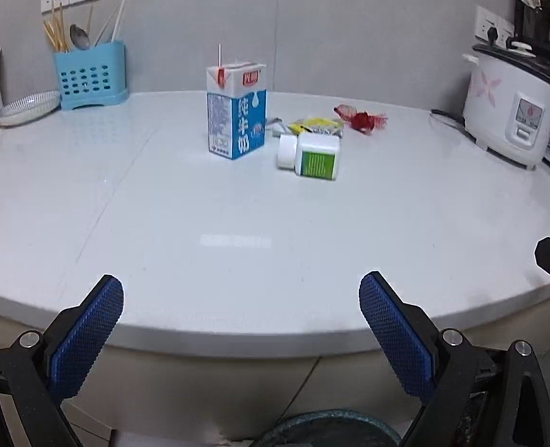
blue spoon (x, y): Not found.
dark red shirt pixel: Not in the image.
